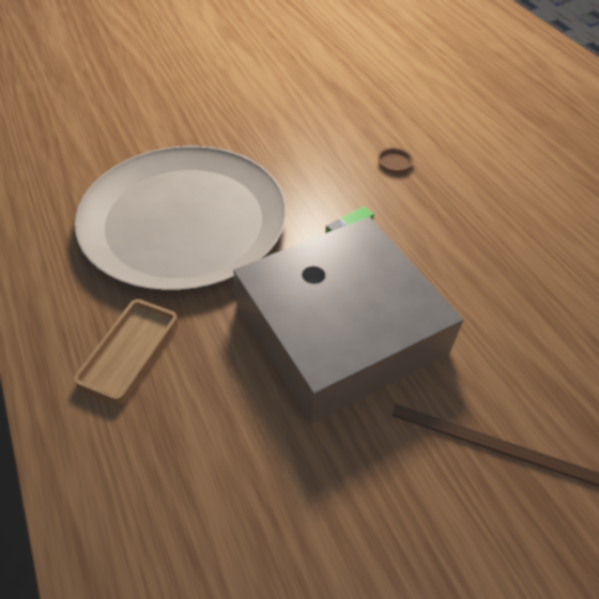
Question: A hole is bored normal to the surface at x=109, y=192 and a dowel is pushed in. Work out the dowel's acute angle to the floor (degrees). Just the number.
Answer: 64

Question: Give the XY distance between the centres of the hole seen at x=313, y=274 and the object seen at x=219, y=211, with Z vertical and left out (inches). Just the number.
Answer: 8.7

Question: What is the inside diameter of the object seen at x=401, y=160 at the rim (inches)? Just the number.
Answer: 1.8

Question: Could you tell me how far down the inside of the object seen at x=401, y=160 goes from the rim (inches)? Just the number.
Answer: 0.3

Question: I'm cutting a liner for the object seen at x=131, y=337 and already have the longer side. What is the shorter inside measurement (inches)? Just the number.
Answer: 2.1

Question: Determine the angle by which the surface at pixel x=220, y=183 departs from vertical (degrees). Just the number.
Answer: 90

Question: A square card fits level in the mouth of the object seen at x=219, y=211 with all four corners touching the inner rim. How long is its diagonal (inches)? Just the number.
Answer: 10.5

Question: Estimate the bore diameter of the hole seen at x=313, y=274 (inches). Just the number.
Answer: 1.1

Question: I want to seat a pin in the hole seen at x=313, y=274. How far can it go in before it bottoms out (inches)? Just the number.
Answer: 0.9

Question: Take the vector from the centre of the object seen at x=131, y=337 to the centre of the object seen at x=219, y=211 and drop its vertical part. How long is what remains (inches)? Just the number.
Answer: 8.3

